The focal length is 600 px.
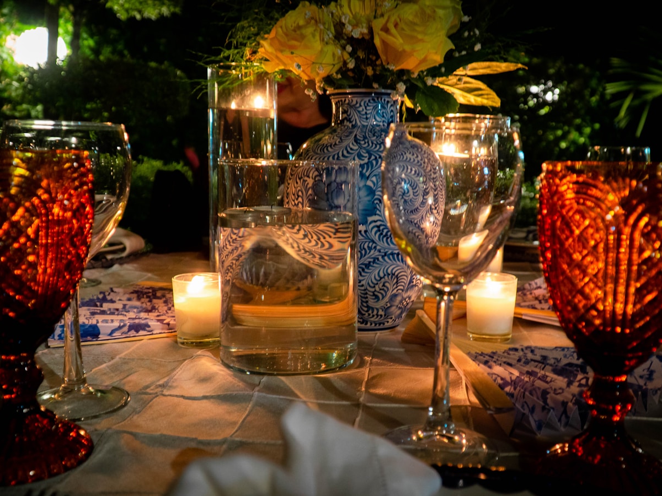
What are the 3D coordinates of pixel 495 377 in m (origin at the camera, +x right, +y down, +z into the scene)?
(0.16, 0.12, 0.57)

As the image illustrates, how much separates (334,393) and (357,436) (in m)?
0.28

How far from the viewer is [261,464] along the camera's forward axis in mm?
330

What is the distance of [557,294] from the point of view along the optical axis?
459 mm

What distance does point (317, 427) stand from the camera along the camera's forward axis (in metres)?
0.35

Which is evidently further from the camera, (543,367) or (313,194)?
(313,194)

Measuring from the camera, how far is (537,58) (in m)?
3.93

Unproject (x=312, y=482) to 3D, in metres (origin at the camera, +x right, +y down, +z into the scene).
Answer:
(-0.01, 0.13, 0.33)

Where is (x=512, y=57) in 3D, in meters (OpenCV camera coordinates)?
(0.32, -0.34, 1.04)

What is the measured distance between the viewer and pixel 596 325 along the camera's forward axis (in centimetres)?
44

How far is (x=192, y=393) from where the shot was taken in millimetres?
623

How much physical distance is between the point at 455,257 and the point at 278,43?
0.49 meters

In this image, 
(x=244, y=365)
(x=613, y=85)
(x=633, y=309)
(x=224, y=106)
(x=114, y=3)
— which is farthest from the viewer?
(x=613, y=85)

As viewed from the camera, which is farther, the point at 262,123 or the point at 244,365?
the point at 262,123

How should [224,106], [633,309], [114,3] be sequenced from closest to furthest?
[633,309], [224,106], [114,3]

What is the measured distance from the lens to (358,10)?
2.77 feet

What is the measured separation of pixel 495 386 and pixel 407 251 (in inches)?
6.5

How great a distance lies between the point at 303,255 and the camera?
708 mm

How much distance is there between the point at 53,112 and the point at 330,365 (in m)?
2.88

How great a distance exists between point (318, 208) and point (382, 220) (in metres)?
0.16

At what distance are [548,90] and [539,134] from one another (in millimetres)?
285

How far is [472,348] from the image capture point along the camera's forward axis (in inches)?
29.0

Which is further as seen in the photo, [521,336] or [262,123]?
[262,123]
